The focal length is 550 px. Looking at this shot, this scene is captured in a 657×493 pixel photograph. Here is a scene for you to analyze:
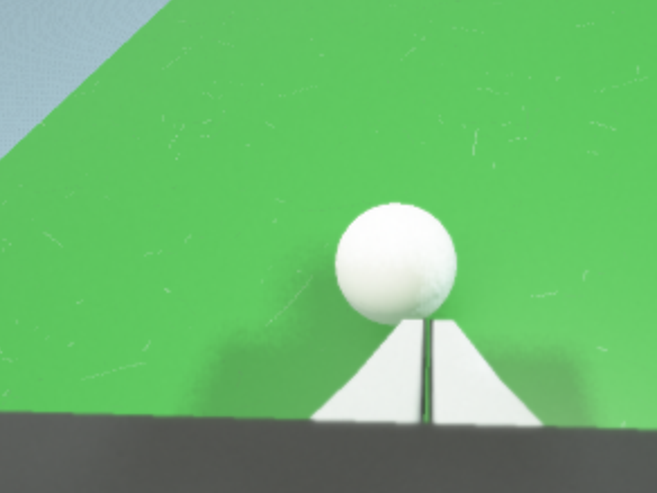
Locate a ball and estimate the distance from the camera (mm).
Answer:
(397, 264), 162 mm

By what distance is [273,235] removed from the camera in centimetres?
24.2

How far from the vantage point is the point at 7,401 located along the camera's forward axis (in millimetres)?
233

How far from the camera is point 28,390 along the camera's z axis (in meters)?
0.233

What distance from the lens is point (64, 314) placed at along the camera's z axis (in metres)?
0.254

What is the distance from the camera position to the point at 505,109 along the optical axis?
243mm

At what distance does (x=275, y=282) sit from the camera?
0.224 meters

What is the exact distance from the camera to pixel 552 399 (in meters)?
0.156

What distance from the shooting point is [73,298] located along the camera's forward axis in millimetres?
259
